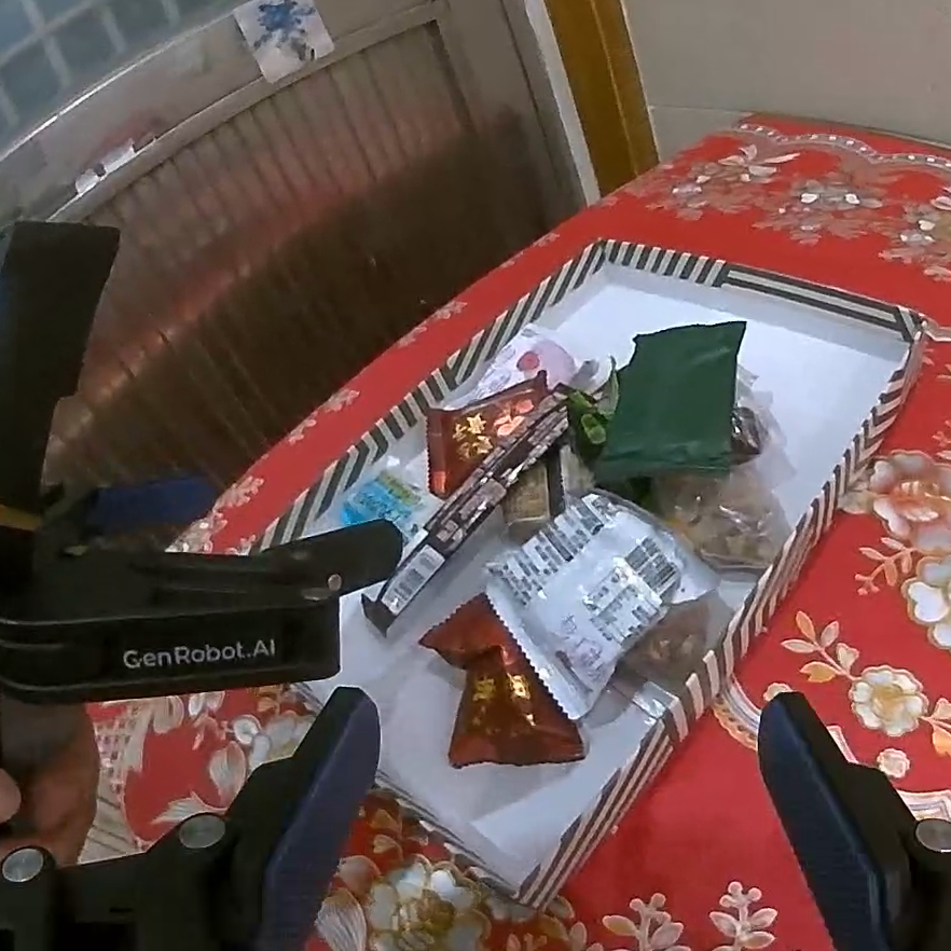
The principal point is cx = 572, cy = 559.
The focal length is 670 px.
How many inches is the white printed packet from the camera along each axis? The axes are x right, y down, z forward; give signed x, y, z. (0.3, 0.6, 8.9)
